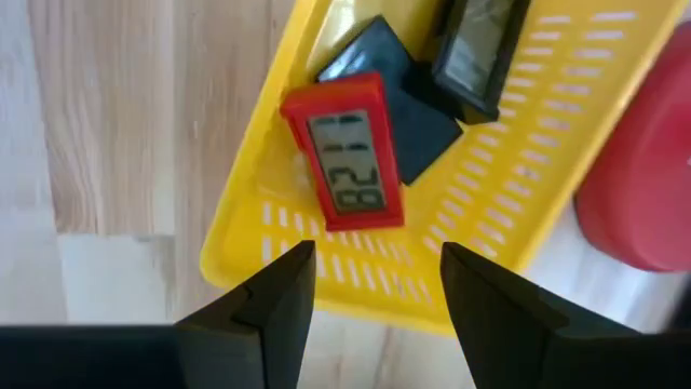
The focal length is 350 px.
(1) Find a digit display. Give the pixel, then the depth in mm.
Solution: (344, 153), 131 millimetres
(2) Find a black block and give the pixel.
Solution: (398, 106)
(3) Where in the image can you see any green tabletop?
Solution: Not in the image
